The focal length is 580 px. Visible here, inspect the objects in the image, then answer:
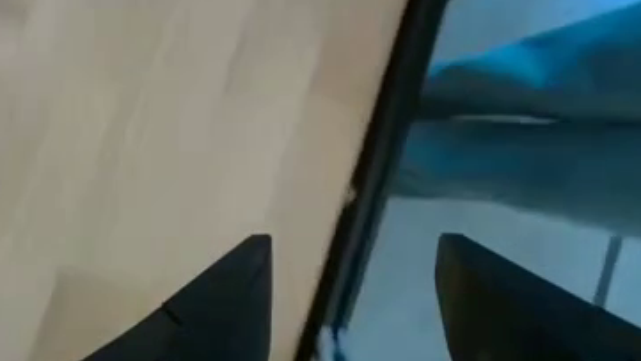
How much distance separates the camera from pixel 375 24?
1.123ft

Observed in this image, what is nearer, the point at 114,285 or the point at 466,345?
the point at 466,345

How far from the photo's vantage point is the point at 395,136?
1.167 feet

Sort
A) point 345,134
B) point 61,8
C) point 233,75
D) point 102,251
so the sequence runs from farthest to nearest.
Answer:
point 345,134
point 233,75
point 102,251
point 61,8

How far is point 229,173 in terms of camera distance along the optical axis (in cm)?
30.2

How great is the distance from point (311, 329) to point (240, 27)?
17.7cm

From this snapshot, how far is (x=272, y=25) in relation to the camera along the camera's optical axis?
0.305 meters

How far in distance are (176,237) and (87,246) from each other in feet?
0.142

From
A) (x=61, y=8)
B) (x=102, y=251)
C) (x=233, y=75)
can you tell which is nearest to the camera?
(x=61, y=8)

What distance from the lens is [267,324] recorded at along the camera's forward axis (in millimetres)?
99

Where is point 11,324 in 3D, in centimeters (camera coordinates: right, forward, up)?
(-13.9, 25.2, -6.5)

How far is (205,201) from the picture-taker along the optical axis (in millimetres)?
296

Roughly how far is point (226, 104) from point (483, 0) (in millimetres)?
1353

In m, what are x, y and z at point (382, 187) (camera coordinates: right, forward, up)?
(0.037, 0.355, -0.004)

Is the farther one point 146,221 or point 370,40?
point 370,40

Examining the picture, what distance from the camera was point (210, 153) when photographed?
0.966 feet

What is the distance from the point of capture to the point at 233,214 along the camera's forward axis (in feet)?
1.003

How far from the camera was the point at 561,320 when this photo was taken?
0.072 metres

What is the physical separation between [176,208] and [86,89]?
0.072 metres

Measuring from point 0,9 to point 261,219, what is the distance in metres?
0.161

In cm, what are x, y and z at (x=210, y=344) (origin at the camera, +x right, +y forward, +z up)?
(-1.3, 6.5, -1.8)

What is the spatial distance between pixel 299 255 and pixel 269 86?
97mm
